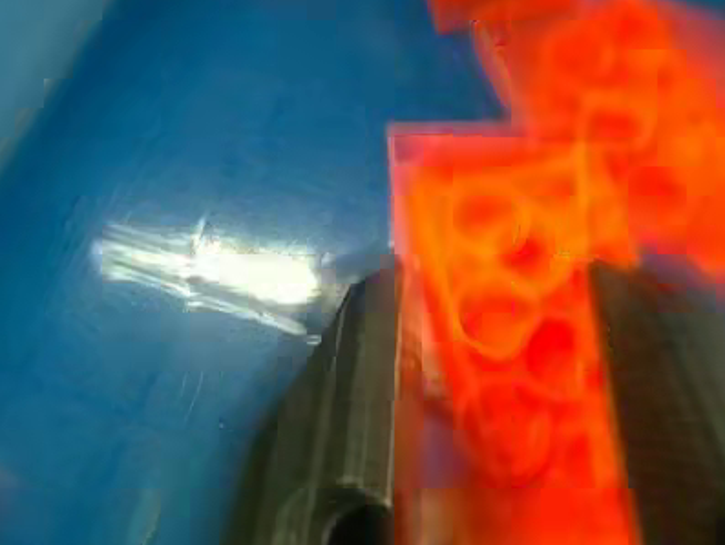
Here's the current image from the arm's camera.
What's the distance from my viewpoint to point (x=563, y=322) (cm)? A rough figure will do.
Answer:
10cm
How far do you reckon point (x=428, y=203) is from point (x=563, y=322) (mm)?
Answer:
28mm
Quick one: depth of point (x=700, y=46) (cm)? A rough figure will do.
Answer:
15cm
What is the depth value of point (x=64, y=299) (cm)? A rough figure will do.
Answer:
16cm
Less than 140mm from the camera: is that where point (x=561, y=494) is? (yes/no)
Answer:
yes
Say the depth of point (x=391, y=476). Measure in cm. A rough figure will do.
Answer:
7cm
